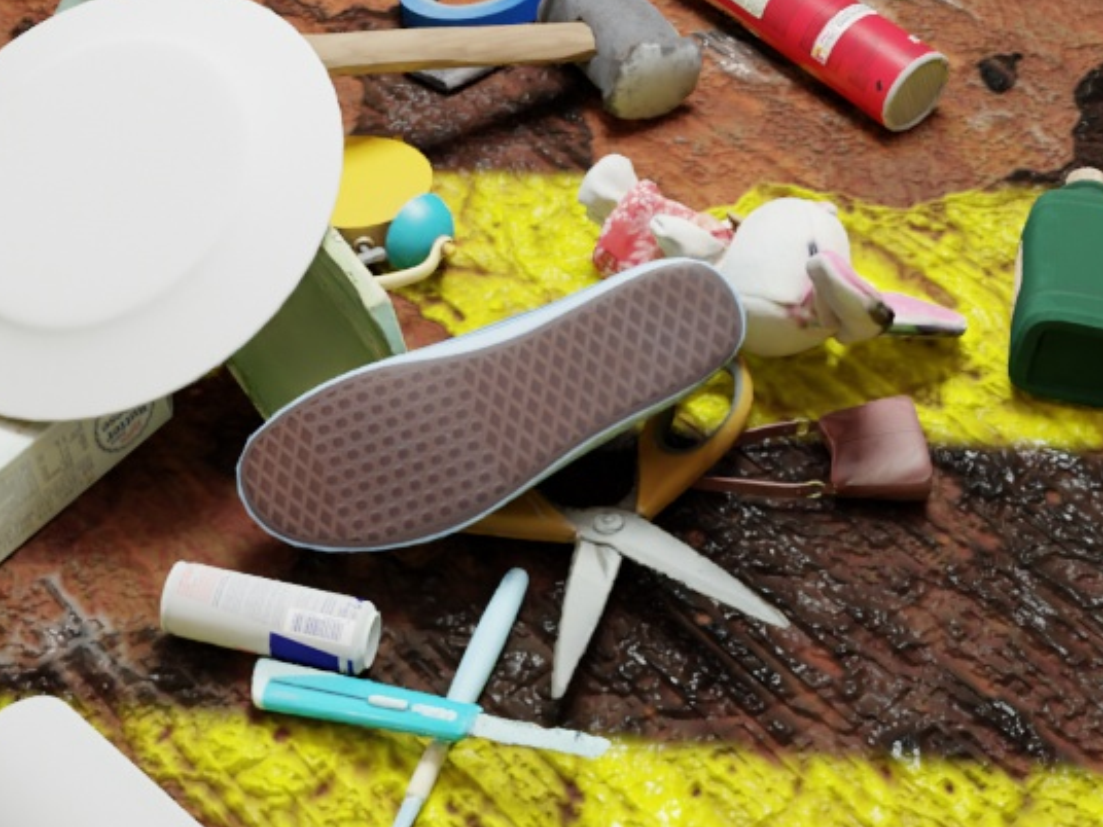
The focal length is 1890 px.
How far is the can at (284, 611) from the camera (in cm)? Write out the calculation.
Edges: (160, 594), (379, 642)
Actual size parallel to the image plane: about 9.9 cm
Size in the image = sqrt((379 - 160)^2 + (642 - 594)^2) = 224 px
Depth = focal length * actual size / size in the image = 1890 * 9.9 / 224 = 83.5 cm
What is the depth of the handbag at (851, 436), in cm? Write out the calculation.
Edges: (696, 483), (931, 483)
Actual size parallel to the image plane: about 11.1 cm
Size in the image = 931 - 696 = 235 px
Depth = focal length * actual size / size in the image = 1890 * 11.1 / 235 = 89.3 cm
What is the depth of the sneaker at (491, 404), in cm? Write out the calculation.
Edges: (242, 506), (744, 324)
Actual size parallel to the image plane: about 24.8 cm
Size in the image = sqrt((744 - 242)^2 + (506 - 324)^2) = 534 px
Depth = focal length * actual size / size in the image = 1890 * 24.8 / 534 = 87.8 cm
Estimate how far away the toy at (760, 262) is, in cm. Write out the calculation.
Edges: (600, 235), (966, 321)
Actual size parallel to the image plane: about 18.6 cm
Size in the image = sqrt((966 - 600)^2 + (321 - 235)^2) = 376 px
Depth = focal length * actual size / size in the image = 1890 * 18.6 / 376 = 93.5 cm
